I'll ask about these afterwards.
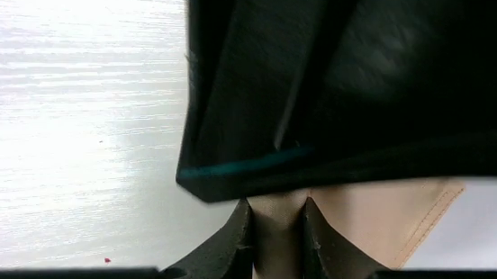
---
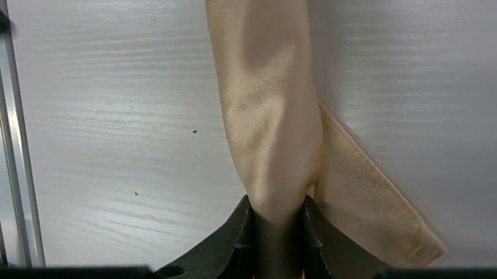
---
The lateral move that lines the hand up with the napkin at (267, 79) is 0.3cm left.
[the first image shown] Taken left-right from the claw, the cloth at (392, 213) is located 5.7cm right.
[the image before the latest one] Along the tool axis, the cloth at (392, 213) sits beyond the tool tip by 1.2cm.
